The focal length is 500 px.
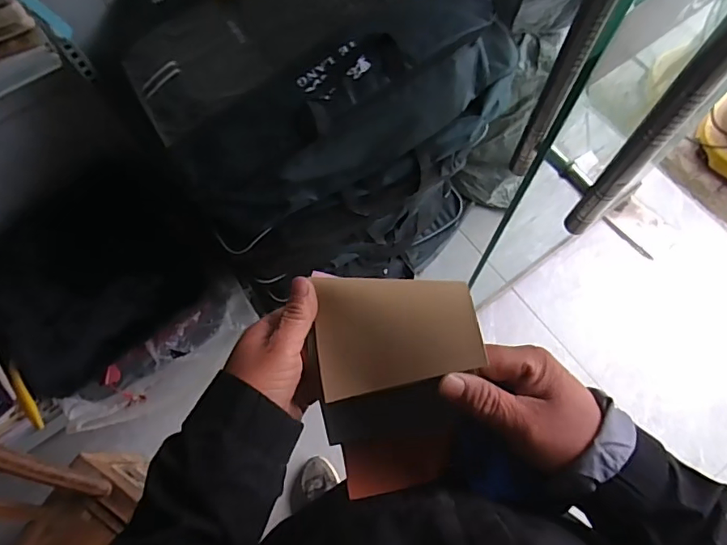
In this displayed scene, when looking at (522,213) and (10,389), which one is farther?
(522,213)

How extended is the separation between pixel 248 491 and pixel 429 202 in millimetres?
1167

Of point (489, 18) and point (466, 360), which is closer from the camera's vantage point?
point (466, 360)

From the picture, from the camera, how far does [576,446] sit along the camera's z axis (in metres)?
0.328

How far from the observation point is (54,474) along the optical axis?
1014 millimetres

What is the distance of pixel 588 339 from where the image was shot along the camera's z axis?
1.580m

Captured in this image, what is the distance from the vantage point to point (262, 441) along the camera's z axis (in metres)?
0.354

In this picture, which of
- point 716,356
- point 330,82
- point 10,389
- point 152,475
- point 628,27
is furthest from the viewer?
point 716,356

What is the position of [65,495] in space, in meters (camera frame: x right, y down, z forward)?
(-0.679, 0.509, 1.151)

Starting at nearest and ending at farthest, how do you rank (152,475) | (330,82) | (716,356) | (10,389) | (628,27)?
(152,475) < (628,27) < (330,82) < (10,389) < (716,356)

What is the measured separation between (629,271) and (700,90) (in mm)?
1266

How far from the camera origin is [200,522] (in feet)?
1.043

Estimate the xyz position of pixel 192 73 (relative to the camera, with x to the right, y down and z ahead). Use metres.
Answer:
(-0.319, -0.372, 0.940)

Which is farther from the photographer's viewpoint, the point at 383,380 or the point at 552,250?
the point at 552,250

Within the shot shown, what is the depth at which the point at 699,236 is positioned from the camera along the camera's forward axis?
1.641 m

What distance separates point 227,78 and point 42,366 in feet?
2.635

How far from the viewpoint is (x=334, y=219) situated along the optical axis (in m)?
1.156

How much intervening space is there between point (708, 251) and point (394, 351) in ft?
5.483

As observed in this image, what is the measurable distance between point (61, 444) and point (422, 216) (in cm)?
119.5

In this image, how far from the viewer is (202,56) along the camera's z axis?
947 mm

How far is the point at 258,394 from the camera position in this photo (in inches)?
13.88

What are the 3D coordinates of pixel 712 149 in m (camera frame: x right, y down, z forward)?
(1.254, -0.440, 1.811)

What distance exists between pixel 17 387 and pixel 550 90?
127.2 cm
